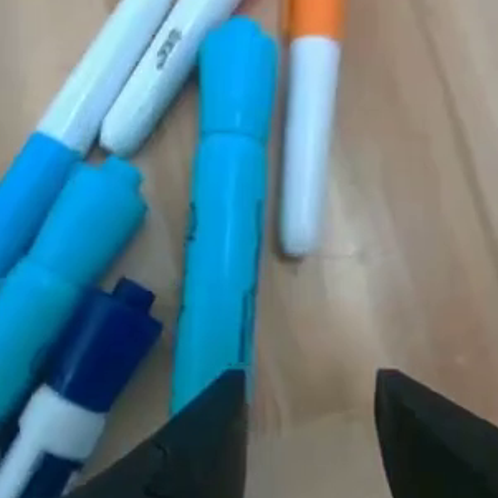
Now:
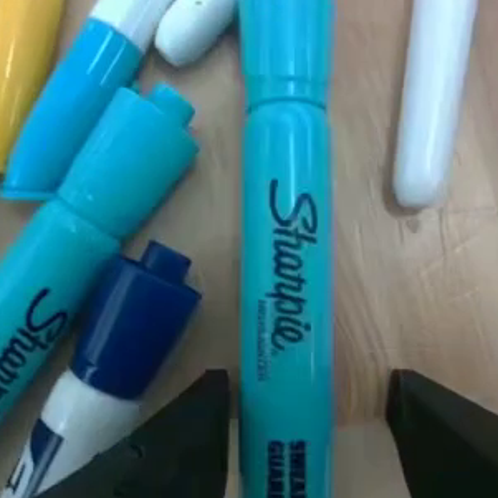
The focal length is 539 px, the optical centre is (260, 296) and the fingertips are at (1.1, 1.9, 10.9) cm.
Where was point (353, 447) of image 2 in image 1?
[260, 453]
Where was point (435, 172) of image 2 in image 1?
[312, 224]
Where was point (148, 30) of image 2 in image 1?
[88, 135]
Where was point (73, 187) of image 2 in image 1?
[44, 245]
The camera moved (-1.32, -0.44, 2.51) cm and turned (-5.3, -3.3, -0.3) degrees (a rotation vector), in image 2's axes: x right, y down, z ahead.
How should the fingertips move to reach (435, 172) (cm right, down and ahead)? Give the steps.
In image 1: (312, 224)
Lens distortion: small
Without the rotation = (312, 224) rotated by (5.3, 3.3, 0.3) degrees = (345, 172)
Parallax in x = 345 - 435 = -90 px
Pixels from centre = 345 - 260 = 85 px
Depth = (focal length * move right - pixels from centre * move ahead) / parallax = (539 * (-1.32) - 85 * 2.51) / (-90) = (-711.48 - 213.35) / (-90) = -924.83 / (-90) = 10.3 cm
Right of the camera = (x - centre x) * depth / focal length = (435 - 260) * 10.3 / 539 = 3.3 cm
Down from the camera = (y - centre y) * depth / focal length = (172 - 296) * 10.3 / 539 = -2.4 cm
From the fingertips = (right, down, depth) - fingertips = (3.3, -2.4, 10.3) - (1.1, 1.9, 10.9) = (2.2, -4.3, -0.6) cm
Between the fingers? no
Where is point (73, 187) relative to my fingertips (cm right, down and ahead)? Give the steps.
In image 1: (44, 245)
Lens distortion: small
Without the rotation = (44, 245) rotated by (5.3, 3.3, 0.3) degrees = (77, 195)
Parallax in y = 195 - 187 = 8 px, too small to triangulate
Depth by eye: about 9.1 cm
Right of the camera = (x - centre x) * depth / focal length = (73 - 260) * 9.1 / 539 = -3.2 cm
Down from the camera = (y - centre y) * depth / focal length = (187 - 296) * 9.1 / 539 = -1.8 cm
From the fingertips = (right, down, depth) - fingertips = (-3.2, -1.8, 9.1) - (1.1, 1.9, 10.9) = (-4.3, -3.7, -1.8) cm
Between the fingers? no
